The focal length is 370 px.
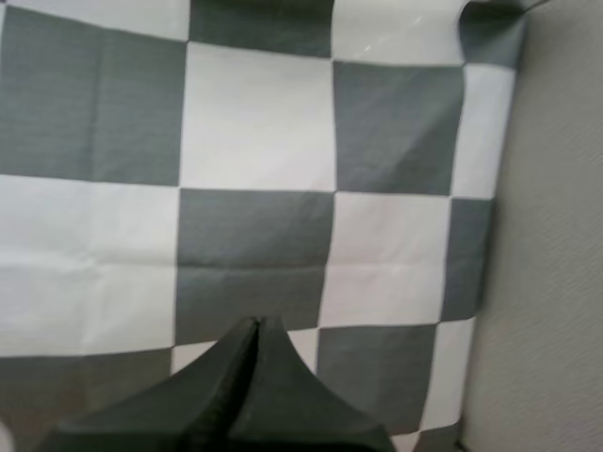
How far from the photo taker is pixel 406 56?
0.400 m

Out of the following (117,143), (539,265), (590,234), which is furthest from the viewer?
(539,265)

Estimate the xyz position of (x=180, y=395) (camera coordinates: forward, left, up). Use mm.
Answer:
(63, 21, -29)

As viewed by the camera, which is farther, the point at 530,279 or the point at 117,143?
the point at 530,279

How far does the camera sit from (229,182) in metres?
0.352

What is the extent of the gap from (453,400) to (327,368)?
8.25 inches

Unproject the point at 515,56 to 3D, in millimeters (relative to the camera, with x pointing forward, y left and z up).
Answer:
(432, -253, 208)

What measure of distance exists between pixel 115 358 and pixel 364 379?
27.7 cm

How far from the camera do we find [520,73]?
1.424ft

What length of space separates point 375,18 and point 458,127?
153 millimetres

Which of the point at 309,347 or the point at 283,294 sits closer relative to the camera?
the point at 283,294

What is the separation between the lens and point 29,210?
310mm

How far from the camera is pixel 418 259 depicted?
17.04 inches

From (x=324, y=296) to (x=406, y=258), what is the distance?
107mm

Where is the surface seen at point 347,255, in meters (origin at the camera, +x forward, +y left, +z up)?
(0.400, -0.047, -0.028)

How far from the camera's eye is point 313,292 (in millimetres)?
398

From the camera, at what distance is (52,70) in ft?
1.055

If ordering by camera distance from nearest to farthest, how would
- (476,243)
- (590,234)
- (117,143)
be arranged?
1. (117,143)
2. (590,234)
3. (476,243)

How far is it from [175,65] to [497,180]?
1.291ft

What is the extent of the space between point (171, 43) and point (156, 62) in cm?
2.4

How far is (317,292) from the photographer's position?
39.9cm

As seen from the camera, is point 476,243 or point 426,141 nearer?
point 426,141

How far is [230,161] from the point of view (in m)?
0.352
